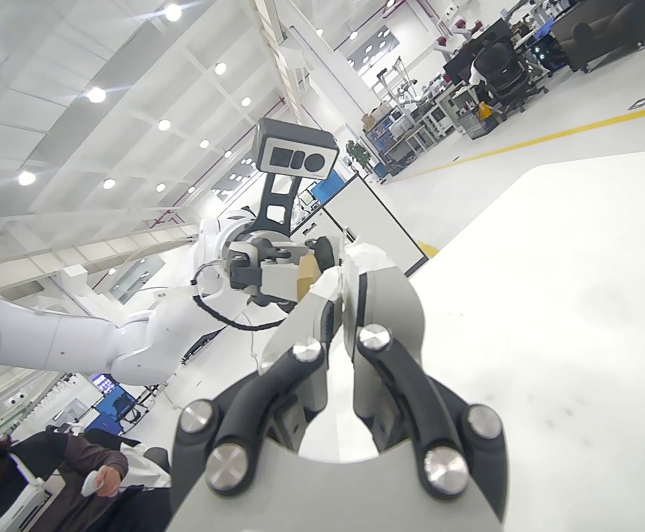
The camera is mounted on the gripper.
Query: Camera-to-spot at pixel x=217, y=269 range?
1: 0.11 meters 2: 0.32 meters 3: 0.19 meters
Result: 2
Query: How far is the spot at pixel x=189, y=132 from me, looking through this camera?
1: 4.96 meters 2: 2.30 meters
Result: 1
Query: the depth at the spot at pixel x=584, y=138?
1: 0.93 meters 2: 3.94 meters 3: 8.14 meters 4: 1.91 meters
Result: 4
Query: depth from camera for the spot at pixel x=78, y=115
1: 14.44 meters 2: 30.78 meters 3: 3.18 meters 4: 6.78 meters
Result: 3
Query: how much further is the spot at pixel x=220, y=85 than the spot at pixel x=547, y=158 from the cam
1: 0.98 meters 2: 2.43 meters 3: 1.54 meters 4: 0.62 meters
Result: 2
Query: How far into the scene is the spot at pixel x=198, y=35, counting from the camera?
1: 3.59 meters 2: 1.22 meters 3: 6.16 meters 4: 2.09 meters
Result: 1
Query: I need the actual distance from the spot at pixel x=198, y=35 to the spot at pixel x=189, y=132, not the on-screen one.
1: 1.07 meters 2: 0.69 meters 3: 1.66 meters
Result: 3
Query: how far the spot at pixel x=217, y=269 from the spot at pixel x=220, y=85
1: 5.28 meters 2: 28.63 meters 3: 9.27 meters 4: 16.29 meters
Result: 1
